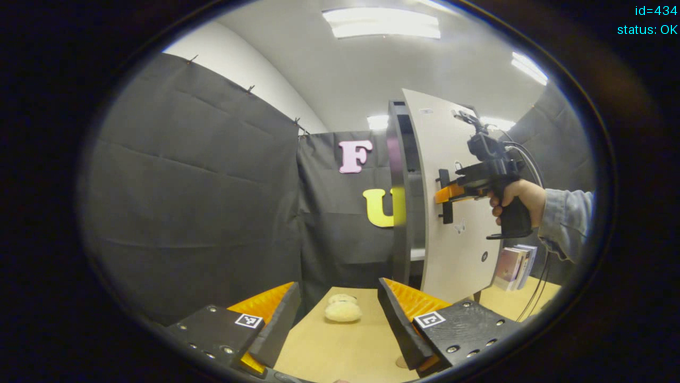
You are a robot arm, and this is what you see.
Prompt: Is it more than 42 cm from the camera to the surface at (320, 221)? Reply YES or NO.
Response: YES

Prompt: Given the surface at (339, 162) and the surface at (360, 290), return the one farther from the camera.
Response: the surface at (339, 162)

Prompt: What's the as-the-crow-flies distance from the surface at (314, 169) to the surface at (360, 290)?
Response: roughly 89.8 cm

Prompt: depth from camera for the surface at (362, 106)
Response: roughly 229.8 cm

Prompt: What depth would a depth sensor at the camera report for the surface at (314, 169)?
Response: roughly 115.0 cm

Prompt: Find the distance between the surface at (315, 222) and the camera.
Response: roughly 100.3 cm

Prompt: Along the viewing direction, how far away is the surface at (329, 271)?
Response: roughly 92.3 cm

